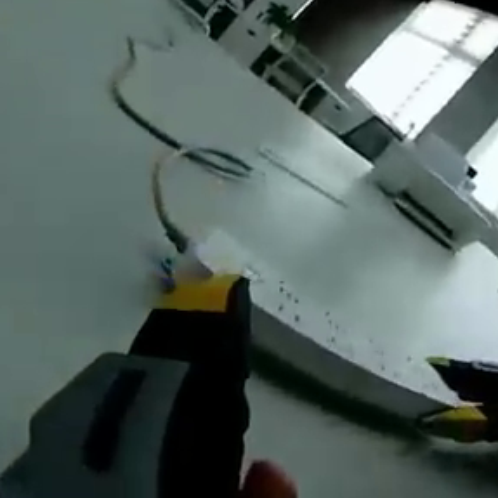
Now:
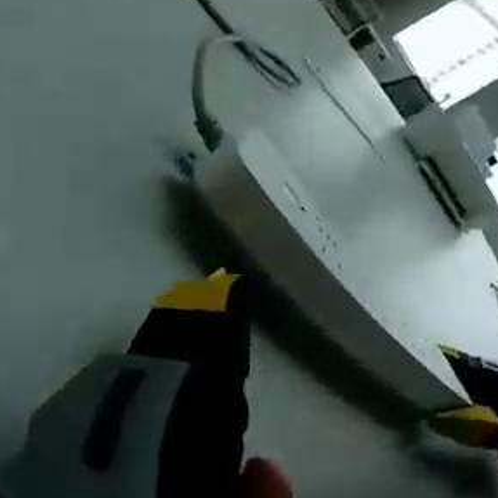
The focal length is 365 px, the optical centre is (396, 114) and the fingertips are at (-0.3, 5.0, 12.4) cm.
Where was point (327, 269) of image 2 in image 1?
[289, 326]
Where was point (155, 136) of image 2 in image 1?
[137, 248]
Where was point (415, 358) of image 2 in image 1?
[387, 379]
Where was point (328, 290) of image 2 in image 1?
[295, 341]
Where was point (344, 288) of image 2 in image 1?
[308, 338]
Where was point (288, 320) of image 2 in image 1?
[272, 361]
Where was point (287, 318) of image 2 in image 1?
[270, 360]
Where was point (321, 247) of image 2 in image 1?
[279, 306]
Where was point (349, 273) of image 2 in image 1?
[312, 322]
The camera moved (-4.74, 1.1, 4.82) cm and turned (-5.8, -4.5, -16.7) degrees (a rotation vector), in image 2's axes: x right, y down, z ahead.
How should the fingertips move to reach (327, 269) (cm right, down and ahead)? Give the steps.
Match in image 1: (289, 326)
Lens distortion: too large to triangulate
Depth ≈ 14.8 cm
Right of the camera ≈ -3.0 cm
Down from the camera ≈ 6.8 cm
From the fingertips = (right, down, depth) - fingertips = (-3.0, 6.8, 14.8) - (-0.3, 5.0, 12.4) = (-2.7, 1.8, 2.4) cm
Between the fingers? no
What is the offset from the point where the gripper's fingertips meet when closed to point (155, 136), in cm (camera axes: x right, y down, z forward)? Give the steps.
Match in image 1: (137, 248)
Lens distortion: too large to triangulate
Depth ≈ 14.9 cm
Right of the camera ≈ -11.7 cm
Down from the camera ≈ 1.0 cm
From the fingertips = (right, down, depth) - fingertips = (-11.7, 1.0, 14.9) - (-0.3, 5.0, 12.4) = (-11.4, -4.0, 2.5) cm
Between the fingers? no
